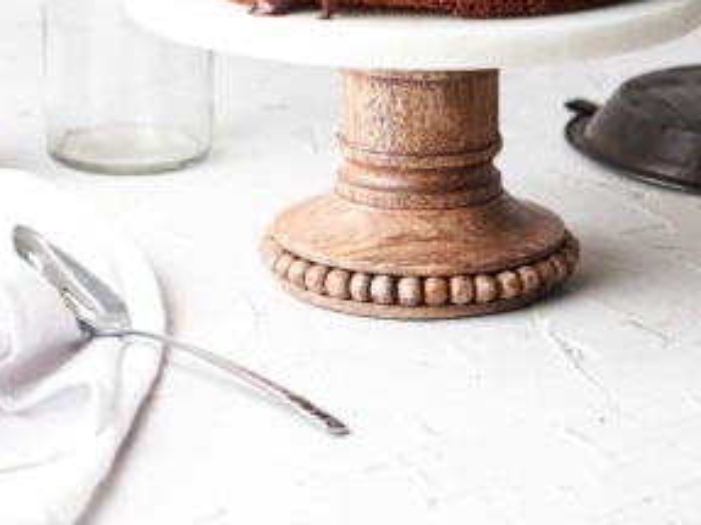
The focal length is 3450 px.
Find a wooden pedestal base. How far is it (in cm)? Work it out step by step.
Pixel: (418, 208)
Edges: (286, 208), (575, 240)
Apparent size = √((575 - 286)² + (240 - 208)²) = 291 px
True size ≈ 12.8 cm
Distance from the camera = focal length × true size / apparent size = 3450 × 12.8 / 291 = 151.8 cm
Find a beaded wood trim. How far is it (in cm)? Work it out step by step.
Pixel: (418, 286)
Edges: (272, 272), (558, 284)
Apparent size = √((558 - 272)² + (284 - 272)²) = 286 px
True size ≈ 12.4 cm
Distance from the camera = focal length × true size / apparent size = 3450 × 12.4 / 286 = 149.6 cm
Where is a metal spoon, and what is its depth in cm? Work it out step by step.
Pixel: (118, 321)
Edges: (15, 247), (348, 433)
Apparent size = √((348 - 15)² + (433 - 247)²) = 381 px
True size ≈ 16.1 cm
Distance from the camera = focal length × true size / apparent size = 3450 × 16.1 / 381 = 145.8 cm
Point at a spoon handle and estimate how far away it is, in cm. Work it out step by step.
Pixel: (245, 377)
Edges: (108, 330), (348, 428)
Apparent size = √((348 - 108)² + (428 - 330)²) = 259 px
True size ≈ 10.3 cm
Distance from the camera = focal length × true size / apparent size = 3450 × 10.3 / 259 = 137.2 cm
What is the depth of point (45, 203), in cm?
161.2
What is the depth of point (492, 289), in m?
1.49
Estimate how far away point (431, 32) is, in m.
1.42
